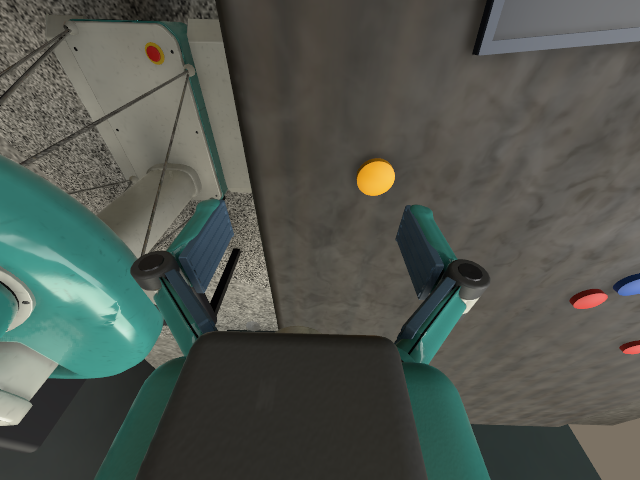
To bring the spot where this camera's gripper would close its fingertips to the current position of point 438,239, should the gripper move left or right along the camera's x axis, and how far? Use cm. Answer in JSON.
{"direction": "right", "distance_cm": 5.5}

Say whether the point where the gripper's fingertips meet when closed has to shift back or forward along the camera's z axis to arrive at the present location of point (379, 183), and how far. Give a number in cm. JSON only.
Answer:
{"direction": "forward", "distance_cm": 11.9}

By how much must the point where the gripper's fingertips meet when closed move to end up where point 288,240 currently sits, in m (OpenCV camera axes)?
(-0.040, 0.012, 0.191)

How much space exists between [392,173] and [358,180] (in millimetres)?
36

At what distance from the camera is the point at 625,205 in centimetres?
27.8

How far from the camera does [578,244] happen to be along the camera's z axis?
0.320 m

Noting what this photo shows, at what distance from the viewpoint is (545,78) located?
0.199 meters

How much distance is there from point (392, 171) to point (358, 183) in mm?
37

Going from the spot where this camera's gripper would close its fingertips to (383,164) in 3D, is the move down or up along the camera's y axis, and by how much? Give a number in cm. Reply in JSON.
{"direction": "up", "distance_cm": 6.5}

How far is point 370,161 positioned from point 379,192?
0.036m

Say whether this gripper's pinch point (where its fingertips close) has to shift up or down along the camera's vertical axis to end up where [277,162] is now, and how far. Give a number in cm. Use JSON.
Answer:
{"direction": "up", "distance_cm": 7.1}

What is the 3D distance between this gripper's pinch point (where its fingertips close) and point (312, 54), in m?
0.149

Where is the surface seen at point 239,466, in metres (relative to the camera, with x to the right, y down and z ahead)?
(-0.008, 0.024, 0.025)

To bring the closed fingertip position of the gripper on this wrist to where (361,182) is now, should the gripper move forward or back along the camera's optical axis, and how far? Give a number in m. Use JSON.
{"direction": "forward", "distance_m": 0.120}

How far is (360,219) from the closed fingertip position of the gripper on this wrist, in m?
0.174

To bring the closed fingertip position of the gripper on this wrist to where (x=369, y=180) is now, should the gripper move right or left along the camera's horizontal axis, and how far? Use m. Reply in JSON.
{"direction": "right", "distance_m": 0.055}

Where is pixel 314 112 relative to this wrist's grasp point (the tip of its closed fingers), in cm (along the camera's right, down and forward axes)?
(-0.2, -10.6, 8.5)

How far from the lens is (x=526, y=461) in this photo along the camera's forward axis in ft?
4.805

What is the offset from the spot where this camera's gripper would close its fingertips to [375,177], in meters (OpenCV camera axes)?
(0.061, -0.054, 0.115)

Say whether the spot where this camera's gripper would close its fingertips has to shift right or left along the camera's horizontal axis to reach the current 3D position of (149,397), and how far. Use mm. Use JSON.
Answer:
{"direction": "left", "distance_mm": 31}
